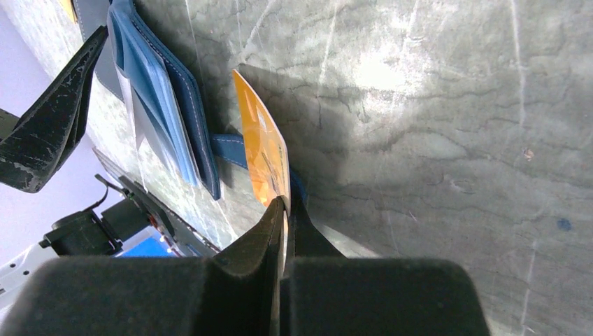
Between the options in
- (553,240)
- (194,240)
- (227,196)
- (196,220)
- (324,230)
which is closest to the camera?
(553,240)

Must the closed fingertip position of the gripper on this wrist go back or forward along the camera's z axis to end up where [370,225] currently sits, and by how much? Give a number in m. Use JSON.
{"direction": "back", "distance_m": 0.029}

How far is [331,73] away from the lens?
0.094 m

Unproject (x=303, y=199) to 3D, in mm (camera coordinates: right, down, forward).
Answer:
(1, 15, 140)

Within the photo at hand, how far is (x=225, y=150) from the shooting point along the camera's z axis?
170mm

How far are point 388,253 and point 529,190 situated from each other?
62 millimetres

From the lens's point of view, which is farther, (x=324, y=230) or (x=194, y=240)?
(x=194, y=240)

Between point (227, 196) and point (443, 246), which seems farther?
point (227, 196)

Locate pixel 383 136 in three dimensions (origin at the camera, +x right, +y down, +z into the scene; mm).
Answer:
(25, -9, 93)

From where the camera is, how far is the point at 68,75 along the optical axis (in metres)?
0.171

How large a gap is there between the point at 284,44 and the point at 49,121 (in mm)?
142

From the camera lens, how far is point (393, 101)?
8.3 cm

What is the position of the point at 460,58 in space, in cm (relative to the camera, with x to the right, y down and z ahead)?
(3.5, -2.4, 6.6)

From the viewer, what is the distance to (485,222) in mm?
83

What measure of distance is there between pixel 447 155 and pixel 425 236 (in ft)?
0.114

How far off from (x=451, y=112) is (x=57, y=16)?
374 mm

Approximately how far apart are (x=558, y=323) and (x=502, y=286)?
15 mm

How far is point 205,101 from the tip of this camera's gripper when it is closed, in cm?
7.3

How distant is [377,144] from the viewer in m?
0.096

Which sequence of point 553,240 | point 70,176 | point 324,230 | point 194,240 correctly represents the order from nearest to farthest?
point 553,240 < point 324,230 < point 194,240 < point 70,176

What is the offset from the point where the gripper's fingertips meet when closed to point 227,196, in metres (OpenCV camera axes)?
(-0.049, 0.003, 0.074)

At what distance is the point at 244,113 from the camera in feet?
0.439

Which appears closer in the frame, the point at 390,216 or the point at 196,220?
the point at 390,216

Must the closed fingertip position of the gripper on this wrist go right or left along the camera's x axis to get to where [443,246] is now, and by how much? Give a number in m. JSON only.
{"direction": "right", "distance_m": 0.052}

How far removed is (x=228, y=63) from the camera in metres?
0.130

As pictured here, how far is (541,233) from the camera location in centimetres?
7.4
